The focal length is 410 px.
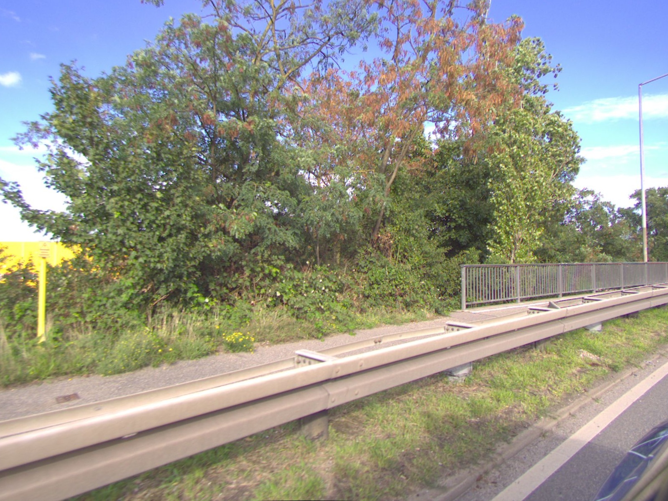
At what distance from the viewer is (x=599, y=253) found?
1743cm

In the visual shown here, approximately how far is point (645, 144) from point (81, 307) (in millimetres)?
21670

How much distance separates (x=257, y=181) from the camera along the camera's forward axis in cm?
832

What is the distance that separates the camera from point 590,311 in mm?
6009

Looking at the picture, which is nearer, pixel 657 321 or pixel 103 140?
pixel 103 140

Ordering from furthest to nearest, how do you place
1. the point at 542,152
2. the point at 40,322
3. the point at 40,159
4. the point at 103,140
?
the point at 542,152 → the point at 103,140 → the point at 40,159 → the point at 40,322

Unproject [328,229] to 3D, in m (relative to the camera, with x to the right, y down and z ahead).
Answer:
(-0.12, -0.39, 8.08)

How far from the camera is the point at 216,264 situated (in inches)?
285

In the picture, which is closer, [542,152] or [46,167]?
[46,167]

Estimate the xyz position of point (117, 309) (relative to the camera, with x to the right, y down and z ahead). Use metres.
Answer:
(-2.95, 0.77, 5.46)

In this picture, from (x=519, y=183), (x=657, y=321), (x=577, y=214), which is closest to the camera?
(x=657, y=321)

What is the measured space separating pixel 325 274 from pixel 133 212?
419 centimetres

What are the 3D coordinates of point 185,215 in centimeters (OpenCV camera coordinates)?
(-227, -51, 619)

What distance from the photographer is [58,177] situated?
242 inches

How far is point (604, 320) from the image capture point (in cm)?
747

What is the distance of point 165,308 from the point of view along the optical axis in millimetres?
6108

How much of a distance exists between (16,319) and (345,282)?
5707 millimetres

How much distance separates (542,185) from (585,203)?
8.01 meters

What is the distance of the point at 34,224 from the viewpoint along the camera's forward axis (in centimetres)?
547

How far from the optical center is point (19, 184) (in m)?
5.36

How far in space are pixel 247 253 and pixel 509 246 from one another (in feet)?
27.2

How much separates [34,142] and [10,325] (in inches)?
123

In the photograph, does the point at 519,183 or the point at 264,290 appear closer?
the point at 264,290
